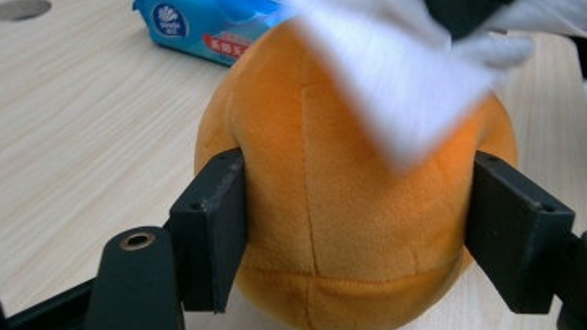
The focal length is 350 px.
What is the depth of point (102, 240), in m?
0.18
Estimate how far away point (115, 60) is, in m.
0.29
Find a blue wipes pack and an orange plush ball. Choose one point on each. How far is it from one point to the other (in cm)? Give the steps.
Blue wipes pack: at (209, 4), depth ≈ 25.6 cm
Orange plush ball: at (356, 256), depth ≈ 8.0 cm
Offset across the image ≈ 15.8 cm
Depth offset = 25.6 - 8.0 = 17.6 cm
Total distance = √(offset across the image² + depth offset²) = √(15.8² + 17.6²) = 23.7 cm
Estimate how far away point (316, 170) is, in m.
0.08
